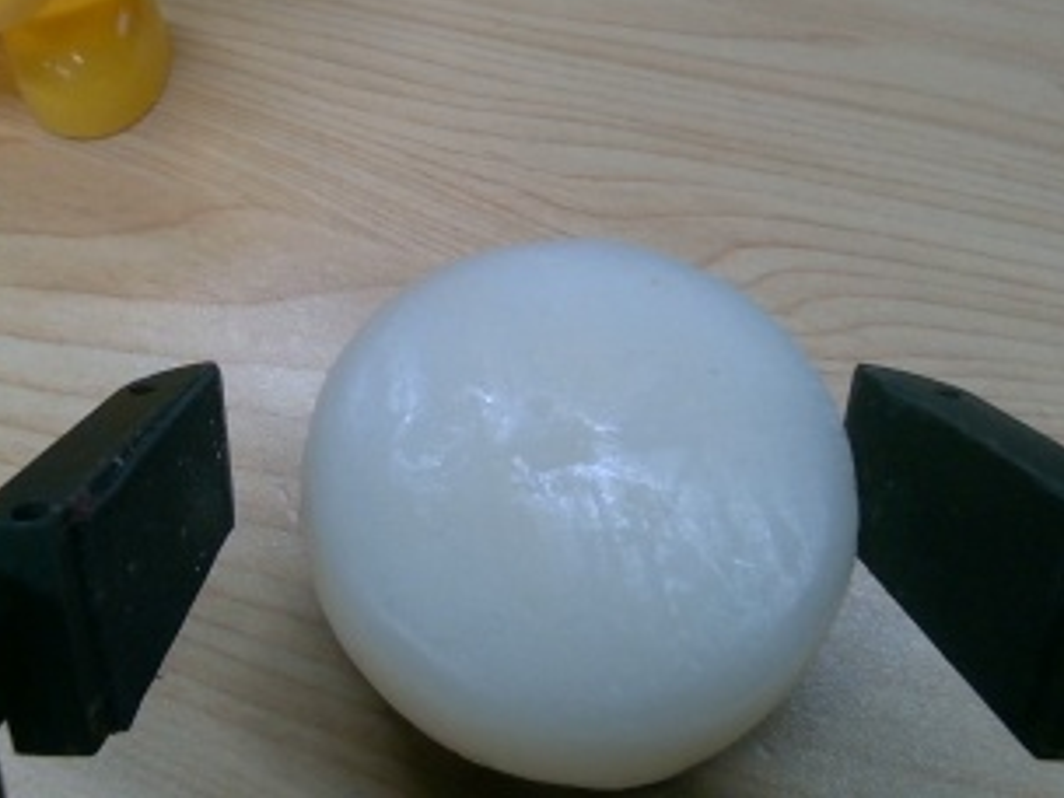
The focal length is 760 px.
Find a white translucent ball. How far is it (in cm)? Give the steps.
Location: (579, 484)
Opposite edges: (306, 514), (855, 514)
Size in pixels = 855 - 306 = 549 px
Real size ≈ 6.2 cm
Depth = focal length · real size / size in pixels = 760 · 6.2 / 549 = 8.6 cm
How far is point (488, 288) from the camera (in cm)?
9.6
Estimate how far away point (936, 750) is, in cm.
10.3
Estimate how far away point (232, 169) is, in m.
0.156
